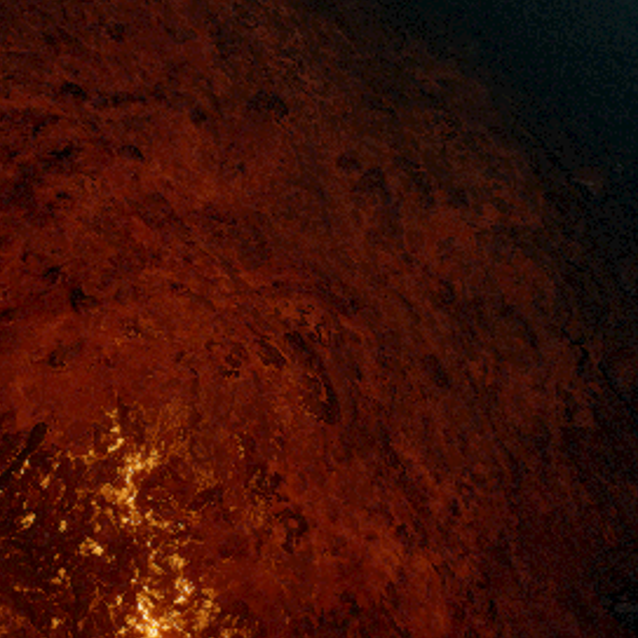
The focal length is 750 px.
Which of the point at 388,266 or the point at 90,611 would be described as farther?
the point at 388,266

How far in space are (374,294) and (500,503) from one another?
3.77ft

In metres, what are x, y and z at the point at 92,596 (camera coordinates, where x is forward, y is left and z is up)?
(2.05, 0.66, -0.82)

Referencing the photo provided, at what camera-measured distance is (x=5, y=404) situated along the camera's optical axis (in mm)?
2265

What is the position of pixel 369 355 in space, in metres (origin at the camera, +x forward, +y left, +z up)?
(3.55, -0.21, -0.18)

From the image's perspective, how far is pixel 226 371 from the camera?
8.88 ft

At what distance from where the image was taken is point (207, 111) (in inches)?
155

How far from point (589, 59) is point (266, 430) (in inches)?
218

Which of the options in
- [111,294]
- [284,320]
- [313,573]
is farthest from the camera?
[284,320]

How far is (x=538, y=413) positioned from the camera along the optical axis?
160 inches

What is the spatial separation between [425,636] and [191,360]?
1.27m

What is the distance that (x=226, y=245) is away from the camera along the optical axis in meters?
3.46

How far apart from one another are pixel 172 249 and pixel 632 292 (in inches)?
127

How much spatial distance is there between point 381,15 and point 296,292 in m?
2.76

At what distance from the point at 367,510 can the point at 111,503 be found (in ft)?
3.17

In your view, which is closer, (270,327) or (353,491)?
(353,491)

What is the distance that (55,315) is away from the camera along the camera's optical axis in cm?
250

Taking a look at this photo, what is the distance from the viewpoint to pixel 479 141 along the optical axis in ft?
16.4

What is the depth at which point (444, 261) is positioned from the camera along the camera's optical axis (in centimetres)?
434

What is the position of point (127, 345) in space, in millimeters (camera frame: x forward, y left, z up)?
(2556, 666, -95)

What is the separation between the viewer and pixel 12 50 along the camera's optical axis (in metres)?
3.35

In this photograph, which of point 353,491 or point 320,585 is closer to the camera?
point 320,585

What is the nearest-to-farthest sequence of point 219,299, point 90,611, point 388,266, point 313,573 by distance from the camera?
point 90,611 → point 313,573 → point 219,299 → point 388,266
